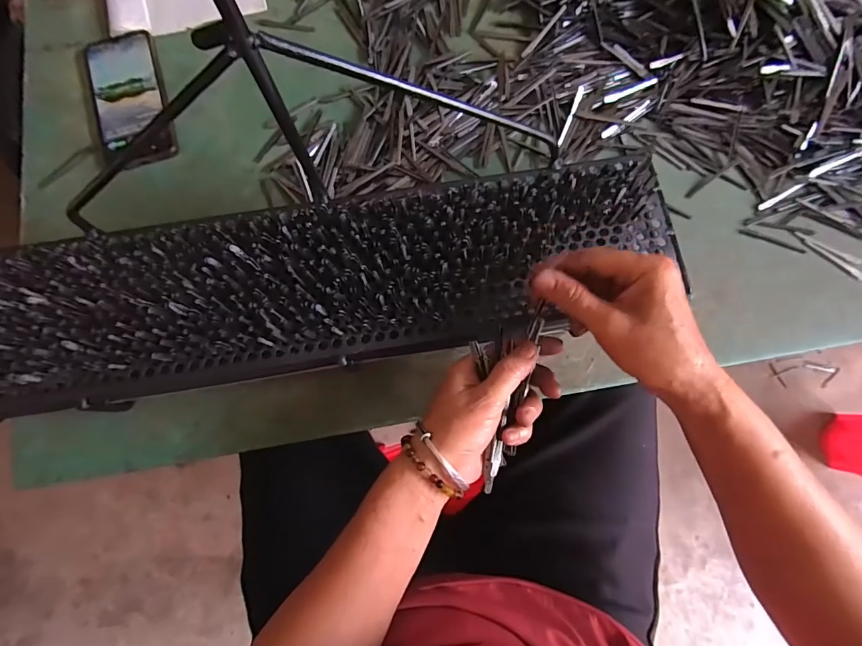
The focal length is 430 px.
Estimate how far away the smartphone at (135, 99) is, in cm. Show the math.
Opposite edges: (110, 37), (142, 165)
True size across the view ≈ 14.2 cm
Size in the image = √((142 - 110)² + (165 - 37)²) = 132 px
Depth = focal length · true size / size in the image = 430 · 14.2 / 132 = 46.3 cm
